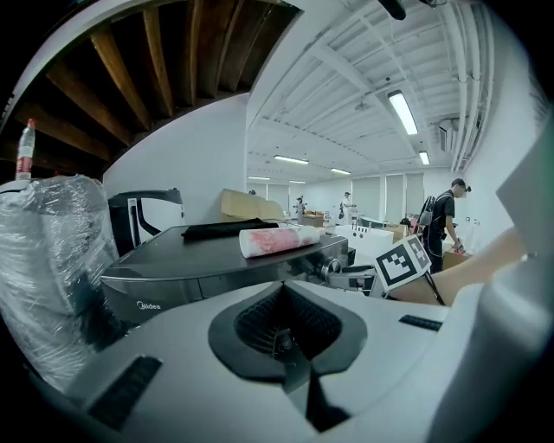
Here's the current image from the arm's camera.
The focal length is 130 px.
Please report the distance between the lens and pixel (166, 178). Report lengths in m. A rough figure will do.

1.1

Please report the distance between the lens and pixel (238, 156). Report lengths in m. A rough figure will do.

1.5

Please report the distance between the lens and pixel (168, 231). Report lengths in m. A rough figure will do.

0.5

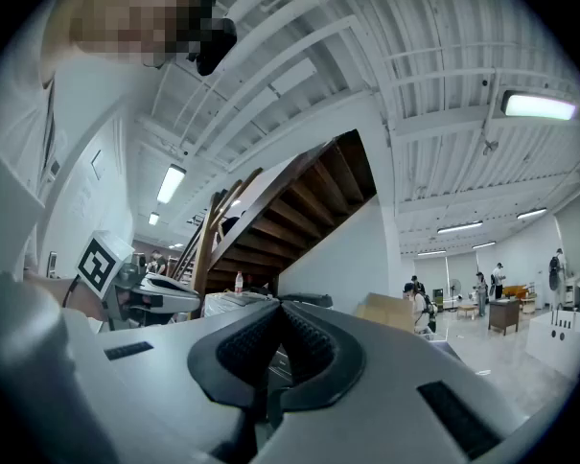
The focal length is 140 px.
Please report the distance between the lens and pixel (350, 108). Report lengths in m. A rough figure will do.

0.8

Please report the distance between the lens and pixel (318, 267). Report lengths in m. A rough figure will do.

2.2

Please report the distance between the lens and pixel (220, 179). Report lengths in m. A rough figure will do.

1.6

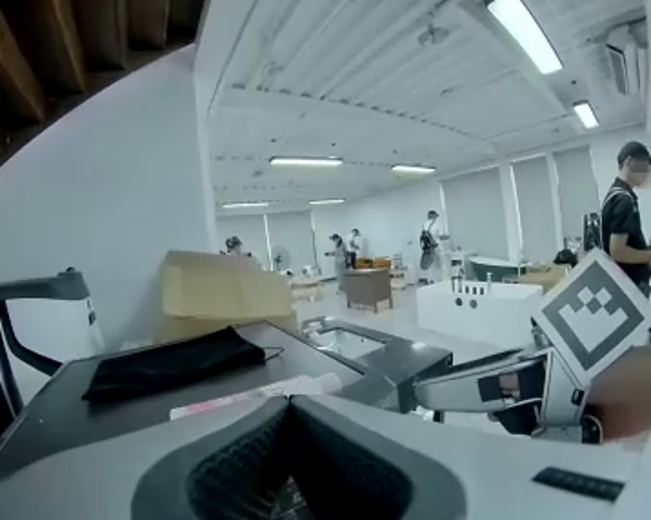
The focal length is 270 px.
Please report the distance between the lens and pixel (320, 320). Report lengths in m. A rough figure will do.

1.8

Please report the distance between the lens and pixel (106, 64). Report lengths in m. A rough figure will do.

1.0

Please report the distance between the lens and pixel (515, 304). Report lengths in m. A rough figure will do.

2.7

